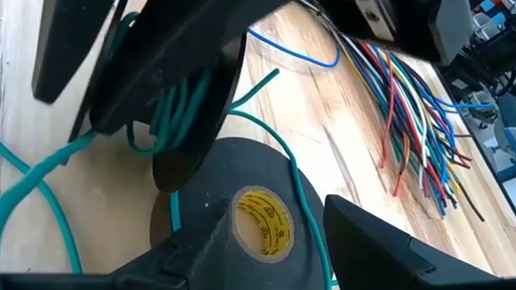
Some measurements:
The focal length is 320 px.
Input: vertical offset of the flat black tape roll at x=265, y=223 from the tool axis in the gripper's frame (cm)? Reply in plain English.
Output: Roughly 1.7 cm down.
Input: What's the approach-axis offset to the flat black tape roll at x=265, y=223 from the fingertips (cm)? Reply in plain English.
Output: 2.0 cm from the fingertips.
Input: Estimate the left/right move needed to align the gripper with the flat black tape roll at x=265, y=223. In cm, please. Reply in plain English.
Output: 0.5 cm to the left, more or less.
